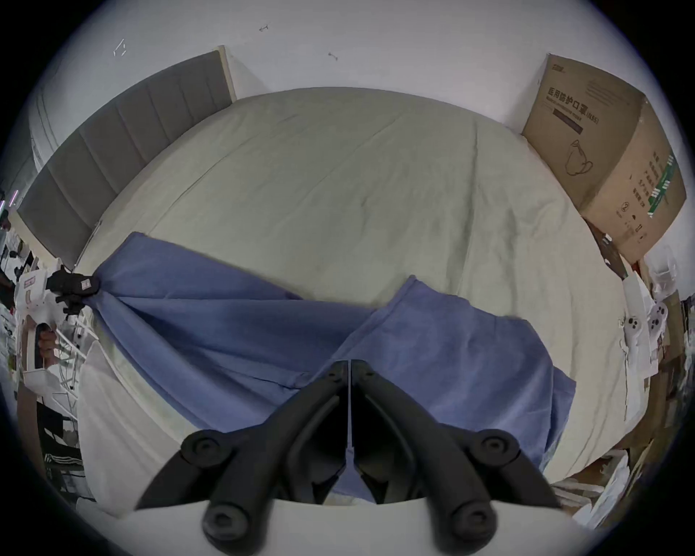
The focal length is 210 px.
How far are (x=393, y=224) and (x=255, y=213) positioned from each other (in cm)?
18.3

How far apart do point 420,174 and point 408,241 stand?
0.494ft

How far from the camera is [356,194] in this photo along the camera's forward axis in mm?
266

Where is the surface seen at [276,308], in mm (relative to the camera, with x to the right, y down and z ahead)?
(-60, 25, 164)

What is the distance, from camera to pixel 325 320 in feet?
0.524

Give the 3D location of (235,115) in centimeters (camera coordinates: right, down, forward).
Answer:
(-42.2, -61.4, 53.6)

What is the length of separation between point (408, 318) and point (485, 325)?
8.9 cm

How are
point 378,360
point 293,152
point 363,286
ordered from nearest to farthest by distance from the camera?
point 378,360, point 363,286, point 293,152

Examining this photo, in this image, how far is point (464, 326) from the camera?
174 millimetres

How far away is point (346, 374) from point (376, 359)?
2.93 inches

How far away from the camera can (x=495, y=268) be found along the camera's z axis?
0.210 metres

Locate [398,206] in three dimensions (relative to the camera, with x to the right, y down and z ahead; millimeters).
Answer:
(67, -95, 255)

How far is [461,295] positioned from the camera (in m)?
0.195

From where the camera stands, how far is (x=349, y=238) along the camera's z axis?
0.752 feet

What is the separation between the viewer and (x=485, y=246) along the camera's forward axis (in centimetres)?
22.5

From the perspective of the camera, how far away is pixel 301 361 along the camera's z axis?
0.495 feet

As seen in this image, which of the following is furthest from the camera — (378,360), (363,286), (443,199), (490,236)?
(443,199)

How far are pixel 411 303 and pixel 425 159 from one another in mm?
287

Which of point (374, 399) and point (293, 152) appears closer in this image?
point (374, 399)

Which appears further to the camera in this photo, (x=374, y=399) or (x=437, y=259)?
(x=437, y=259)

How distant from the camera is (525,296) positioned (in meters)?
0.192

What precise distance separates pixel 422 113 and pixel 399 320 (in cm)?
64.9

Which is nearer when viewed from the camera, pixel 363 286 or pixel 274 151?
pixel 363 286
